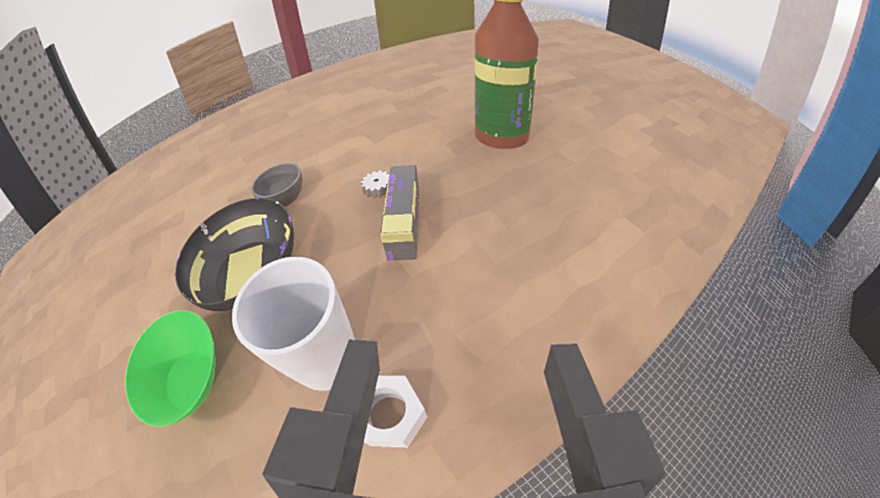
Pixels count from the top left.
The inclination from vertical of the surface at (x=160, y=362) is 39°.
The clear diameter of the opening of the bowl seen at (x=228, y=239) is 10.9 cm.
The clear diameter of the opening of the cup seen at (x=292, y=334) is 5.4 cm.
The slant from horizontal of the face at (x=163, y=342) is 54°.
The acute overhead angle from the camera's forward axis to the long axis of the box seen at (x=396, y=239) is 3°.
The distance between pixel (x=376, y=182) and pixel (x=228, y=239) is 15.1 cm.
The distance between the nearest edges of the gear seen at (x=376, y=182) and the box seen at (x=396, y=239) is 0.4 cm.
